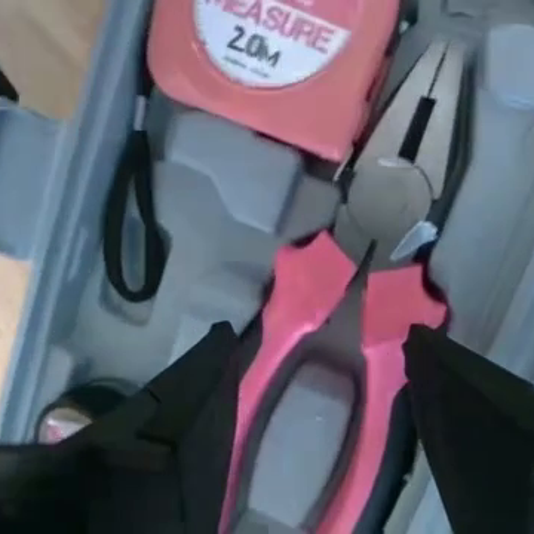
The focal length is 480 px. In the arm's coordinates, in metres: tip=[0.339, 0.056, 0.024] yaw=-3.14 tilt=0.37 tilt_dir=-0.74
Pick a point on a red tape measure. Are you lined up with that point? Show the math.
Red tape measure: at (264, 61)
Spot straight below the gripper: (347, 330)
Error right in the picture ≈ -0.019 m
Error up in the picture ≈ 0.065 m
Picture right, in the arm's axes = (cos(yaw), sin(yaw)) = (cos(-3.14), sin(-3.14)) = (-1.000, -0.002)
Picture up, in the arm's axes = (-sin(yaw), cos(yaw)) = (0.002, -1.000)
Move = error right × picture right + error up × picture up = -0.019 × (-1.000, -0.002) + 0.065 × (0.002, -1.000) = (0.019, -0.065) m
Target = tip + move = (0.339, 0.056) + (0.019, -0.065) = (0.358, -0.009) m
Distance to move = √(0.019² + (-0.065)²) = 0.068 m
Lined up (within 0.02 m)? 0.068 ≥ 0.02, so no
